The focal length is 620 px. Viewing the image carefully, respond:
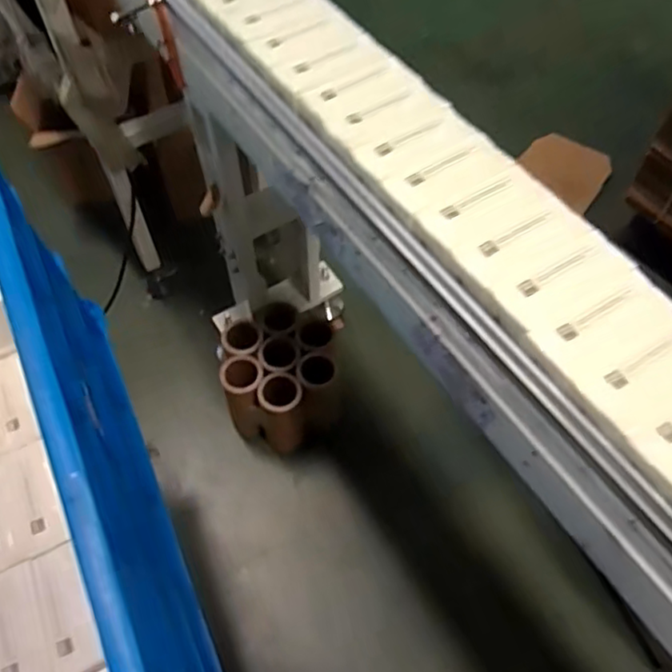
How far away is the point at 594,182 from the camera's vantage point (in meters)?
2.09

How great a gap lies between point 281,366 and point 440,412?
0.47 metres

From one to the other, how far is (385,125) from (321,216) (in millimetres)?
143

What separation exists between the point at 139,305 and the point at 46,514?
1.16 metres

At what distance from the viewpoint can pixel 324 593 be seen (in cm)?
144.1

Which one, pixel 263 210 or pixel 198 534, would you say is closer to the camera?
pixel 263 210

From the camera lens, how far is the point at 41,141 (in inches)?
66.49

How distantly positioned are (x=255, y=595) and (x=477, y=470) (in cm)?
62.7

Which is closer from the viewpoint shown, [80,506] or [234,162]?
[80,506]

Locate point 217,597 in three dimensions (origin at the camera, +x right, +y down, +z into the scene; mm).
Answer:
(-270, 595, 1421)

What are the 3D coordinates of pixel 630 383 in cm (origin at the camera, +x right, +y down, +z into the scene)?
(25.4, 4.1, 53.7)

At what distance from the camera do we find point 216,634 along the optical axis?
4.554 feet

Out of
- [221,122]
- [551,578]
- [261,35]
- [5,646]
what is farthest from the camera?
[551,578]

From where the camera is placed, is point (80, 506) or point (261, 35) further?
point (261, 35)

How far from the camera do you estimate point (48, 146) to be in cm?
169.3

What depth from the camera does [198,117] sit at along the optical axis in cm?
110.5

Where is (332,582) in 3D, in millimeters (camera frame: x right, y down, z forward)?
(-8, 575, 1454)

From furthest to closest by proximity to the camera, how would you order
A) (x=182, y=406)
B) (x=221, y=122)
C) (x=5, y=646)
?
(x=182, y=406), (x=221, y=122), (x=5, y=646)

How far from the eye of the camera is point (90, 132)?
1.37 metres

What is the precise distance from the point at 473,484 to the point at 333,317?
23.97 inches

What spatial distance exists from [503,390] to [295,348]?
878mm

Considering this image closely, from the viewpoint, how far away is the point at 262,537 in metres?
1.49

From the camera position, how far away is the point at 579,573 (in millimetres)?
1436
